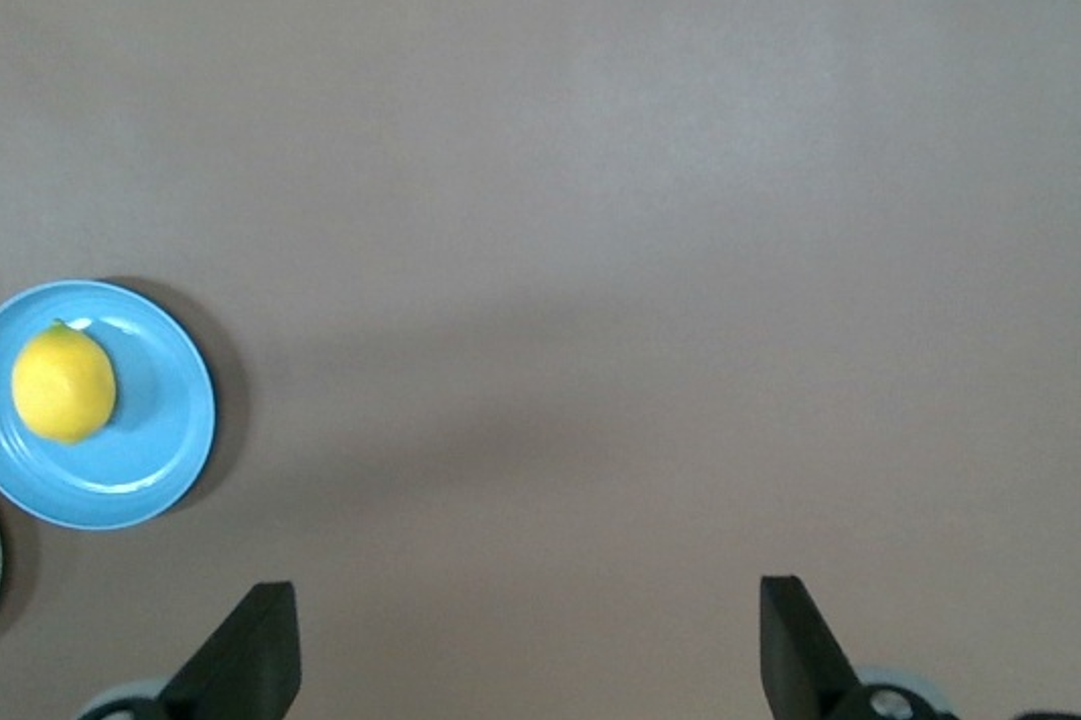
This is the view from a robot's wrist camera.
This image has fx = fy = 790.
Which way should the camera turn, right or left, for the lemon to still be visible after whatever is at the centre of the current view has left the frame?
left
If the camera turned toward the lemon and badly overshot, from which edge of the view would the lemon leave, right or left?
right
